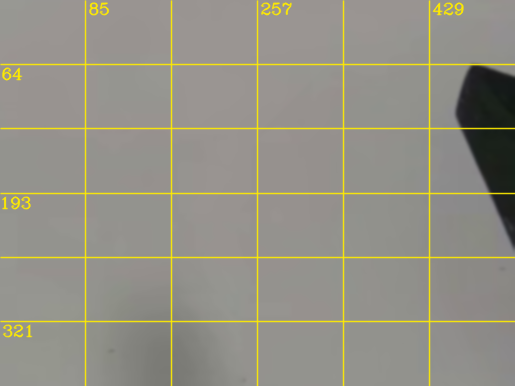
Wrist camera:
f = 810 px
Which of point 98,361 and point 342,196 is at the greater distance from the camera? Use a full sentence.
Of point 98,361 and point 342,196, the more remote from the camera is point 342,196.
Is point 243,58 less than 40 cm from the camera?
Yes
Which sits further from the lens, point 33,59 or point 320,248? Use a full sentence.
Between point 33,59 and point 320,248, the one that lies farther from the camera is point 33,59.
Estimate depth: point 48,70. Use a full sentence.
Point 48,70 appears at a camera distance of 26.8 cm.
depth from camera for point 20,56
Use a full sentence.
Along the camera's viewing axis, point 20,56 is 27.2 cm out.
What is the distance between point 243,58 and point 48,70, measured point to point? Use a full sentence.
Measured in 3D, the distance from point 243,58 to point 48,70 is 6.7 cm.
